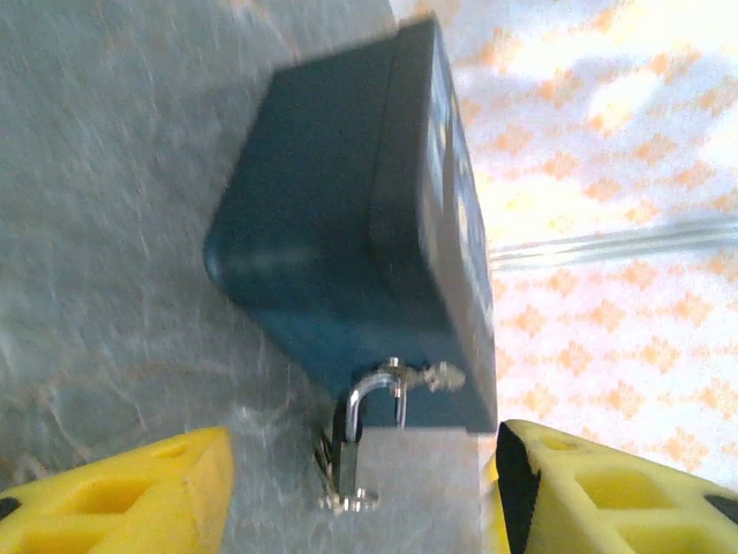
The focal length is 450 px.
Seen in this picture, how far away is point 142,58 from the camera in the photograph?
13.3cm

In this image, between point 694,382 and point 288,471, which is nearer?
point 288,471

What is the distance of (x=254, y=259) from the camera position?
0.468ft

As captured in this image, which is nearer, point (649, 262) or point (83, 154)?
point (83, 154)

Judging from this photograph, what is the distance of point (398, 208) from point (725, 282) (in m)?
0.83

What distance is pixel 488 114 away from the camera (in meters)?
0.60

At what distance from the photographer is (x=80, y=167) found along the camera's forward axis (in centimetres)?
11.0

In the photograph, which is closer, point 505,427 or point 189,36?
point 505,427

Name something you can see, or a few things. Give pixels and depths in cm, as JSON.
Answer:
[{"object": "padlock", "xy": [345, 448], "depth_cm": 19.0}]

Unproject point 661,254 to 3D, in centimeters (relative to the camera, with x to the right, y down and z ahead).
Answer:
(51.5, -4.1, 77.7)

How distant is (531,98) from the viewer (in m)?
0.58

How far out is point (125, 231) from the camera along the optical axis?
121mm

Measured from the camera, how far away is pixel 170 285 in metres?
0.13

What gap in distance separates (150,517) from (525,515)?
0.06 meters

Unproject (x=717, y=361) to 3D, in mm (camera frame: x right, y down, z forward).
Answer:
(532, 125, 673)

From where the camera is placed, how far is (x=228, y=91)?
172mm

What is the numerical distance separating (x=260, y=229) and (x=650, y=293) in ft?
2.62

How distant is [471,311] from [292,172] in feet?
0.30
